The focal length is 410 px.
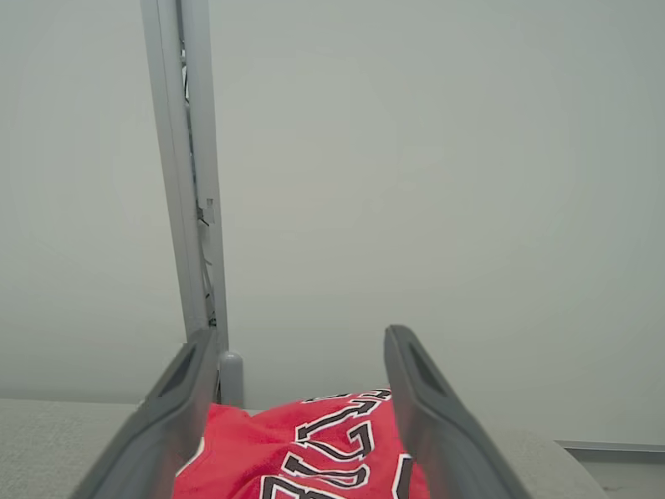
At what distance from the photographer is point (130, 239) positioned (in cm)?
57.4

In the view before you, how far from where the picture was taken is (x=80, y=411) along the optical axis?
1.260 ft

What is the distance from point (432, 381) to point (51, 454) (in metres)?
0.386

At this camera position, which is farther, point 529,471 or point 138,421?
point 529,471

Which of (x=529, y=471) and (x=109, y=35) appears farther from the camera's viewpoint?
(x=109, y=35)

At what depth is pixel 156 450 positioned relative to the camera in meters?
0.069

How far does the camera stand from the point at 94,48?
1.559 feet

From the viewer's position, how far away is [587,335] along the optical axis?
2.319ft

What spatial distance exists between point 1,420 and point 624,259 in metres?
0.817

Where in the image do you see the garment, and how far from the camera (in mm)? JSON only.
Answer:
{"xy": [297, 486], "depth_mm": 257}

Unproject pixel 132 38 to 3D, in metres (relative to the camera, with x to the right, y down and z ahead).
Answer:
(-0.235, -0.248, 0.476)

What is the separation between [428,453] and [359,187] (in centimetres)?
51.0

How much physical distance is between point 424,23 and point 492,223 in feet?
0.910

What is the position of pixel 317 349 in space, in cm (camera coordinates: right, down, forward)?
(-2.5, 16.8, 68.7)

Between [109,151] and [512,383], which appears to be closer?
[109,151]

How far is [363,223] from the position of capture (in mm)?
596

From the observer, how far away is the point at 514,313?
67.9 centimetres

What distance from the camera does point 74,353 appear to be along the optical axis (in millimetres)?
643
